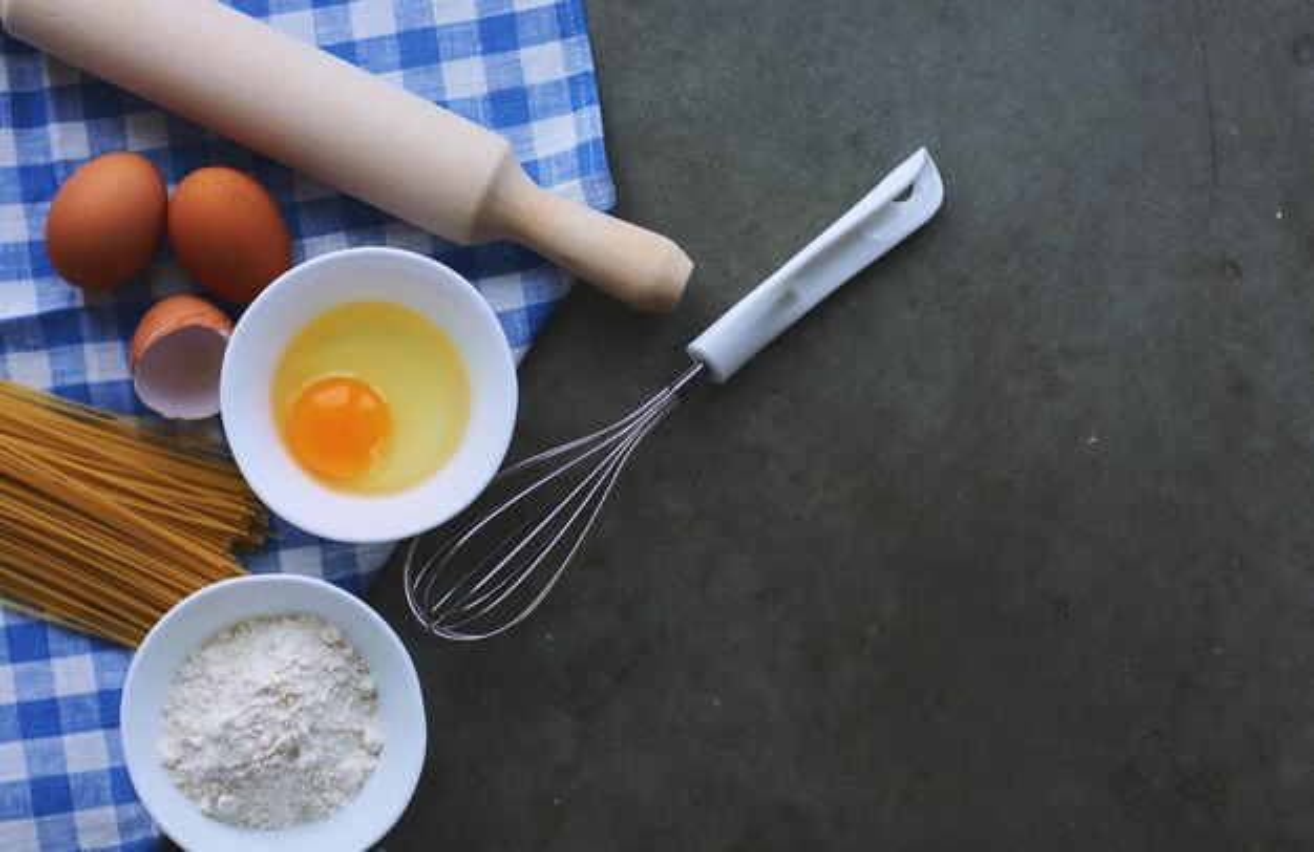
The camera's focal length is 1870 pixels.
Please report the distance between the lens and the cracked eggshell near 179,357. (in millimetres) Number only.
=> 734
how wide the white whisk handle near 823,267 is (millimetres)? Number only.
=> 21
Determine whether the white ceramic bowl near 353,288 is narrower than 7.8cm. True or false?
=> False
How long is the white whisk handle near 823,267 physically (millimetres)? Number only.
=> 123
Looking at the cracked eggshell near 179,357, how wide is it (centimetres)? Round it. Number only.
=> 5
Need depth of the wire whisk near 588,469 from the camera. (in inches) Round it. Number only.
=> 31
